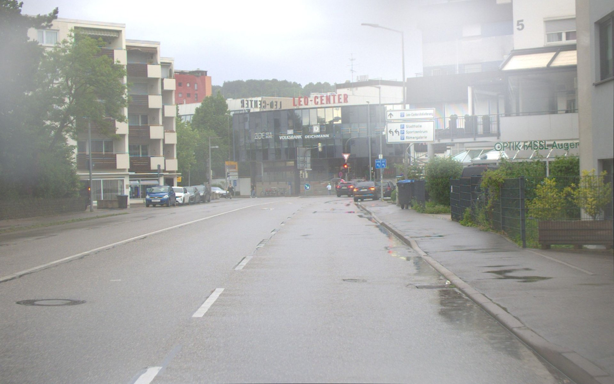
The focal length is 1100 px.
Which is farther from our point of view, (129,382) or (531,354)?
(531,354)

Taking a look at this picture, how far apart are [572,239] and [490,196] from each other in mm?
6318

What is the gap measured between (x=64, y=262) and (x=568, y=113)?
1478 inches

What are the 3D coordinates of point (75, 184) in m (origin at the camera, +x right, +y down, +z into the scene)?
(-11.80, -0.17, 56.43)

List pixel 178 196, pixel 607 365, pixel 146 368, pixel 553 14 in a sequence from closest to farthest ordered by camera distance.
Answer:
1. pixel 607 365
2. pixel 146 368
3. pixel 553 14
4. pixel 178 196

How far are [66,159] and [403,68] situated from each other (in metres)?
17.4

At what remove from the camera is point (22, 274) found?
1643 centimetres

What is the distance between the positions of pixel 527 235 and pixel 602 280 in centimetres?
688

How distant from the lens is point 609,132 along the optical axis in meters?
22.5

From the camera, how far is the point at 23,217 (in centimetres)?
4673

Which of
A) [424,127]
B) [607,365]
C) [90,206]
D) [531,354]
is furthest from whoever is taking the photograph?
[90,206]

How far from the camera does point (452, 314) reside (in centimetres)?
4949

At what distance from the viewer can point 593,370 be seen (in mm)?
7765

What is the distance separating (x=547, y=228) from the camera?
2126 cm

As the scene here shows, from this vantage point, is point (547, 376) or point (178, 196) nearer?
point (547, 376)

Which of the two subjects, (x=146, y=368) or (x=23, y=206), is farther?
(x=23, y=206)

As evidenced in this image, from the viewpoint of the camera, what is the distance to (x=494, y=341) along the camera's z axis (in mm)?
10127

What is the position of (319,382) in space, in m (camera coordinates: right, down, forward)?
(0.11, 1.41, 8.00)

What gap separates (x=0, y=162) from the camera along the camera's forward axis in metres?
43.3

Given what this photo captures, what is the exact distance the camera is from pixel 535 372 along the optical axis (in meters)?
8.62

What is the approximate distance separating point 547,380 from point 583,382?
32cm

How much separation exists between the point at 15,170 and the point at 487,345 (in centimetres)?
4036

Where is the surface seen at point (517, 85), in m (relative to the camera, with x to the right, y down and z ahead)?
(10.37, -4.96, 53.46)
